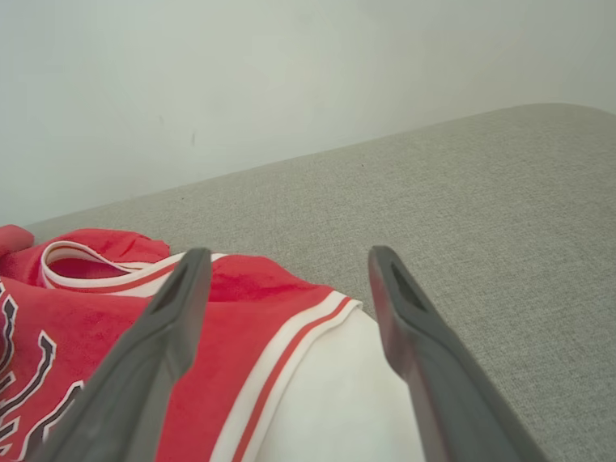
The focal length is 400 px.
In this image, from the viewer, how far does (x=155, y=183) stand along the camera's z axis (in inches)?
22.50

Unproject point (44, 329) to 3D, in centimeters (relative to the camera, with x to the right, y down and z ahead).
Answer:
(-13.1, 4.9, 19.4)

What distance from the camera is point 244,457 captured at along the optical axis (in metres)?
0.147

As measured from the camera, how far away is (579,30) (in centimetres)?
51.7

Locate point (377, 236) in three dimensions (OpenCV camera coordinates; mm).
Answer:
(45, 4, 258)

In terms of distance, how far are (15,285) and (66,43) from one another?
1.258 ft

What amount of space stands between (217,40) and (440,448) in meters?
0.514

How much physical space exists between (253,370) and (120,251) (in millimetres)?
149

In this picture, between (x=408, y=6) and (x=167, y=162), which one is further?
(x=167, y=162)

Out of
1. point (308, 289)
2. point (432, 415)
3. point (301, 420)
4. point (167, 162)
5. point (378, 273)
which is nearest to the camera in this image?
point (432, 415)

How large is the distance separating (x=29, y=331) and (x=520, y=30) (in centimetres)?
61.2

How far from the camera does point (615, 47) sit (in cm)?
53.3

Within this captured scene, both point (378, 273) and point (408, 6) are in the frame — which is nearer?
point (378, 273)

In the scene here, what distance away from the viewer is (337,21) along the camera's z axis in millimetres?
485

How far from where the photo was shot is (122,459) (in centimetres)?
6.0

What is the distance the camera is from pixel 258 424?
0.152m

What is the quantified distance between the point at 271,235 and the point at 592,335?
0.622ft

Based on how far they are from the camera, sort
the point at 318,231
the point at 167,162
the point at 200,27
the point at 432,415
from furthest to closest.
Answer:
the point at 167,162 → the point at 200,27 → the point at 318,231 → the point at 432,415

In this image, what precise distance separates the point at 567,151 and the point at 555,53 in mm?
309

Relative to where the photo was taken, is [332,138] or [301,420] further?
[332,138]

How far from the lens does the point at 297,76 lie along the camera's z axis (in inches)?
20.29

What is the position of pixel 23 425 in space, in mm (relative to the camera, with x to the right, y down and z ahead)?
(-135, 93, 186)

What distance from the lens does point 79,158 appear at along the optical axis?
537 millimetres
